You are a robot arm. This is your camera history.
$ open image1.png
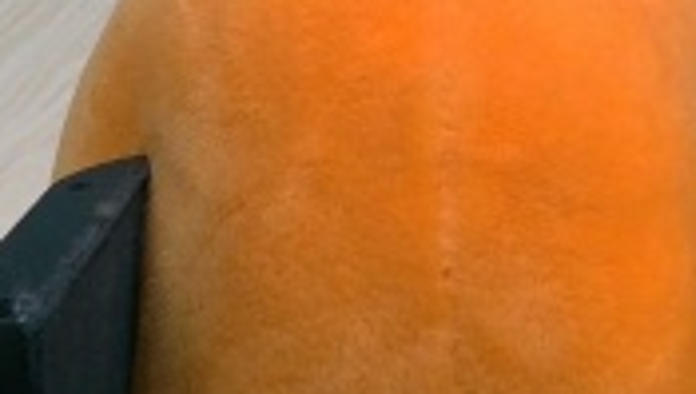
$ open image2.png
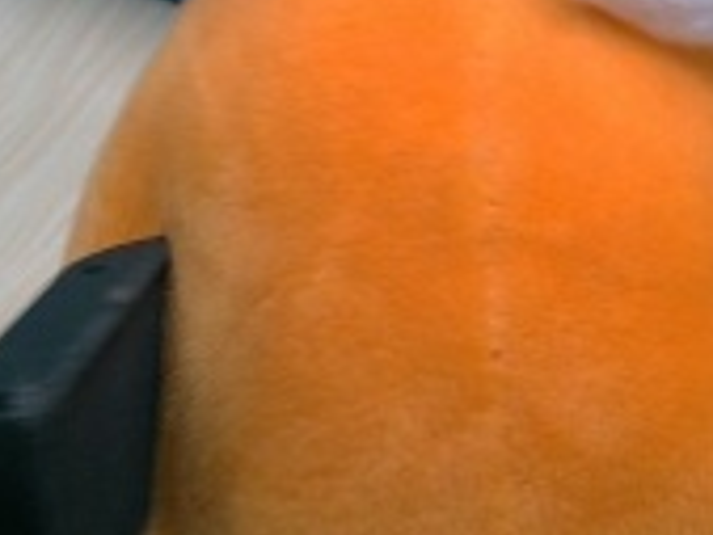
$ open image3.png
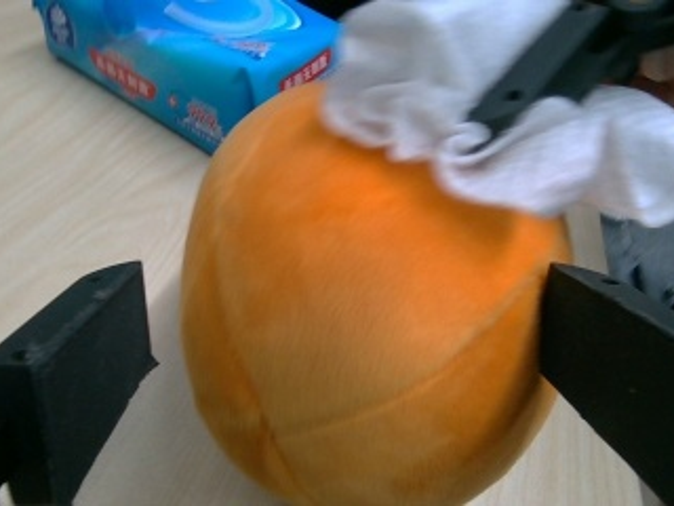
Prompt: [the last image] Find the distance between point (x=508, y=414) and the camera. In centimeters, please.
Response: 8.7

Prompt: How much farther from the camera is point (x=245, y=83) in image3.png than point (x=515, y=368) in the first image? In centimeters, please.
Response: 15.7

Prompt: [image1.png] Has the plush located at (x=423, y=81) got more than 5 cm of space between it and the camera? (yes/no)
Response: yes

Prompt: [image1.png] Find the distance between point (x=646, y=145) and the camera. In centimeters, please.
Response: 8.1

